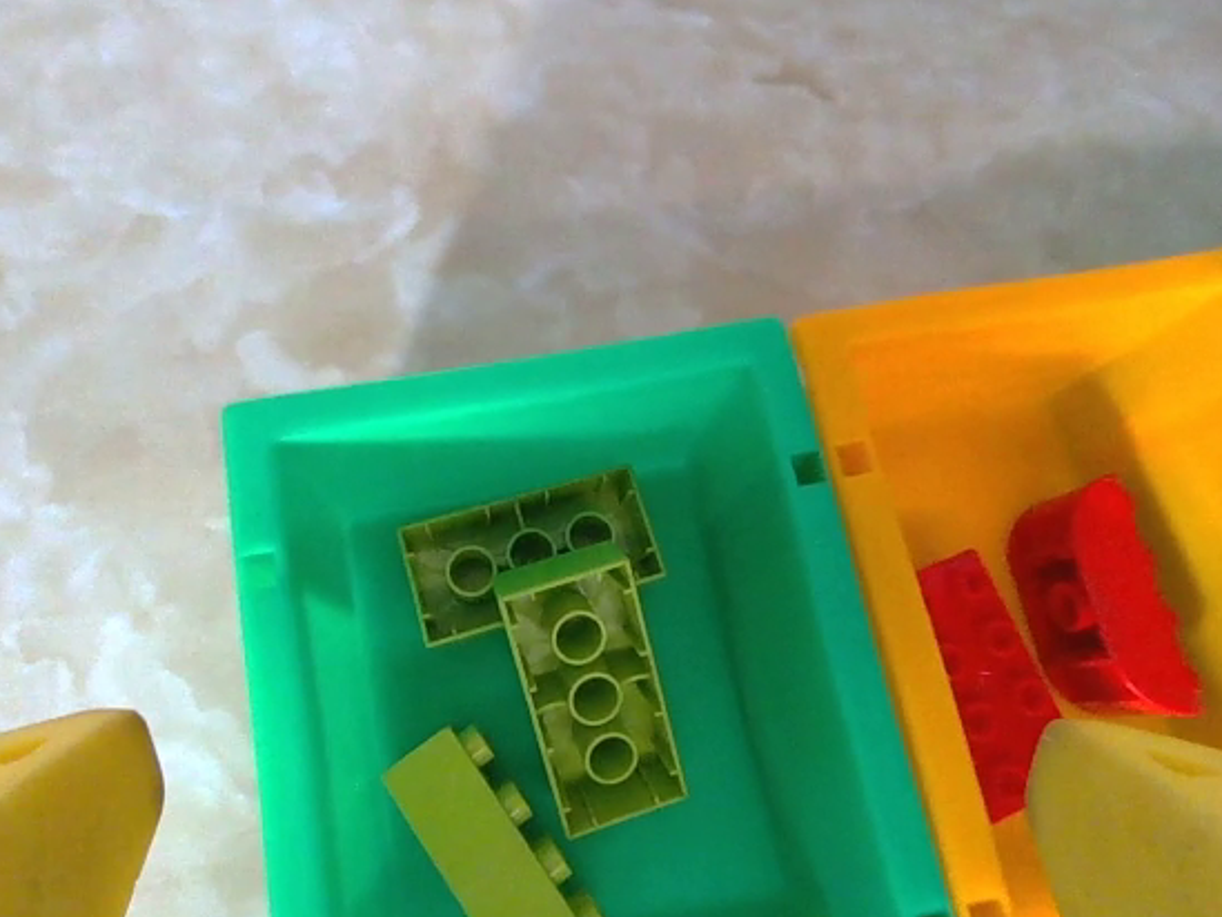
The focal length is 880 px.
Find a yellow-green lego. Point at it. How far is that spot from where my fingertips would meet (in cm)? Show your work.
Where the fingertips would meet: at (593, 760), depth ≈ 9.4 cm
Yellow-green lego: at (504, 878), depth ≈ 19.5 cm
Ahead = object depth - fingertip depth = 19.5 - 9.4 = 10.1 cm
Right of the fingertips ≈ -1.9 cm
Down from the fingertips ≈ 6.3 cm
Total distance = √(ahead² + right² + down²) = √(10.1² + (-1.9)² + 6.3²) = 12.1 cm
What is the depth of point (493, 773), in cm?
23.0
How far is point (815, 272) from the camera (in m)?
0.29
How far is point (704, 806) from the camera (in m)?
0.23
